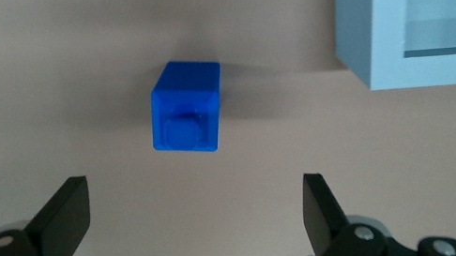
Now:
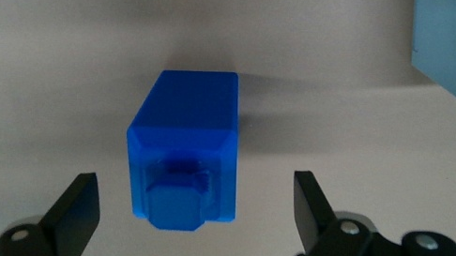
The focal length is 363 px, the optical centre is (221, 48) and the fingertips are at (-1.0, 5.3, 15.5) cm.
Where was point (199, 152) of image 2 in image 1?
[195, 105]
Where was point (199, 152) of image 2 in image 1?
[195, 104]
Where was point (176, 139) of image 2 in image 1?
[182, 96]
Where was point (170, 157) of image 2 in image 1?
[177, 108]
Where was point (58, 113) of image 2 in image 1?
[94, 93]
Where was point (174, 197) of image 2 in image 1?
[181, 128]
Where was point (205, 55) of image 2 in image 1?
[197, 50]
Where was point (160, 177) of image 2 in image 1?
[172, 117]
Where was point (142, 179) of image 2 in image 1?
[161, 121]
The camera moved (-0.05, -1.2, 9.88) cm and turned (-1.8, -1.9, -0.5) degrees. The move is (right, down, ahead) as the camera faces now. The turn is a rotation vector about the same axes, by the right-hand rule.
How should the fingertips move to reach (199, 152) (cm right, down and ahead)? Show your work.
Match in image 1: (195, 105)
Lens distortion: small
Corrected for the turn = (195, 105) rotated by (1.8, 1.9, 0.5) degrees = (207, 93)
Parallax in y = 93 - 152 = -59 px
Pixels from centre = 93 - 48 = 45 px
Depth = (focal length · move down - pixels from centre · move ahead) / parallax = (363 · (-1.2) - 45 · 9.88) / (-59) = (-435.6 - 444.6) / (-59) = -880.2 / (-59) = 14.9 cm
Right of the camera = (x - centre x) · depth / focal length = (199 - 221) · 14.9 / 363 = -0.9 cm
Down from the camera = (y - centre y) · depth / focal length = (152 - 48) · 14.9 / 363 = 4.3 cm
From the fingertips = (right, down, depth) - fingertips = (-0.9, 4.3, 14.9) - (-1.0, 5.3, 15.5) = (0.1, -1.0, -0.6) cm
Would the fingertips close on that exact spot? maybe
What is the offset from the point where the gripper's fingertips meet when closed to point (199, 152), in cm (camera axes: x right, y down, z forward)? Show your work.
Match in image 1: (195, 104)
Lens distortion: small
Corrected for the turn = (195, 104) rotated by (1.8, 1.9, 0.5) degrees = (207, 92)
Parallax in y = 92 - 152 = -60 px
Pixels from centre = 92 - 48 = 44 px
Depth = (focal length · move down - pixels from centre · move ahead) / parallax = (363 · (-1.2) - 44 · 9.88) / (-60) = (-435.6 - 434.72) / (-60) = -870.32 / (-60) = 14.5 cm
Right of the camera = (x - centre x) · depth / focal length = (199 - 221) · 14.5 / 363 = -0.9 cm
Down from the camera = (y - centre y) · depth / focal length = (152 - 48) · 14.5 / 363 = 4.2 cm
From the fingertips = (right, down, depth) - fingertips = (-0.9, 4.2, 14.5) - (-1.0, 5.3, 15.5) = (0.1, -1.1, -1.0) cm
Would the fingertips close on that exact spot? maybe
